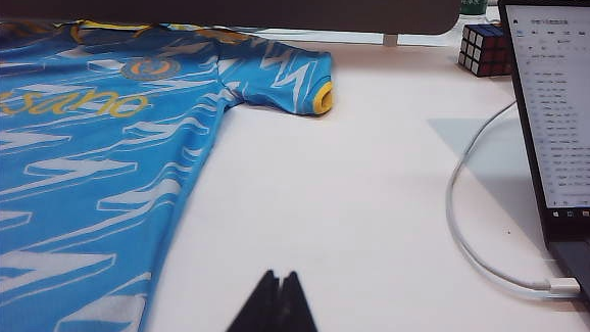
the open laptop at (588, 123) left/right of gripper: right
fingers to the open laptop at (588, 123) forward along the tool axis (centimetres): 25
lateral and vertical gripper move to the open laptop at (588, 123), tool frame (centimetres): 21 right and 12 down
